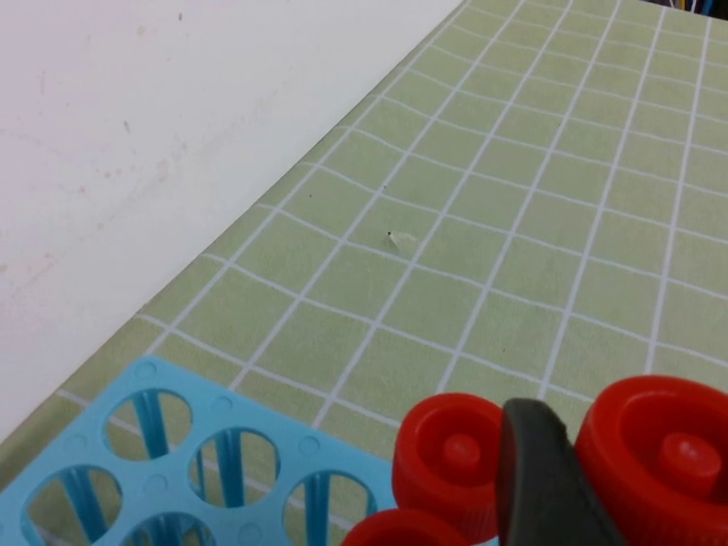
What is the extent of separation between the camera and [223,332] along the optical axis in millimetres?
303

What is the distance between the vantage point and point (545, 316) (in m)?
0.32

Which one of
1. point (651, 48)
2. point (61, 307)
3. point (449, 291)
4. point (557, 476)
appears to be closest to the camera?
point (557, 476)

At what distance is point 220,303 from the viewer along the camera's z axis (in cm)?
31.5

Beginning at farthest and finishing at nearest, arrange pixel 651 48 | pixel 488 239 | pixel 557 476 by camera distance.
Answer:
pixel 651 48
pixel 488 239
pixel 557 476

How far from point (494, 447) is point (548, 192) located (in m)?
0.29

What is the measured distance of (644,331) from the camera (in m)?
0.32

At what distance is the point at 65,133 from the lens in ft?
0.77

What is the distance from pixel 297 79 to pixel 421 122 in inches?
4.24

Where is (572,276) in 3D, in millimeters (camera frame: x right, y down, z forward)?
(101, -2, 341)

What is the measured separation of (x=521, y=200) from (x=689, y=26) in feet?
1.09

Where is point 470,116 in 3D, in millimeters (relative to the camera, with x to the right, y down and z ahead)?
(67, -108, 456)

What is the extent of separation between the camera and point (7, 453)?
0.846 feet

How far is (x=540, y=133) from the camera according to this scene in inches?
17.53

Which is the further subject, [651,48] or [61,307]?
[651,48]

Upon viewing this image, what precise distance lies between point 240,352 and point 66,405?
70 millimetres

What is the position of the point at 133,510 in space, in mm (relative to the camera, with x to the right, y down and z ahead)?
(-59, 57, 175)

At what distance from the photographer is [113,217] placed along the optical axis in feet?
0.89

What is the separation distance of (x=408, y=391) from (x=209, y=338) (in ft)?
0.29

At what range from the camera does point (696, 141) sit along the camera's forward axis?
0.45 m

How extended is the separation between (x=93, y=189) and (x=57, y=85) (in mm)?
44

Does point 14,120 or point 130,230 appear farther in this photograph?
point 130,230
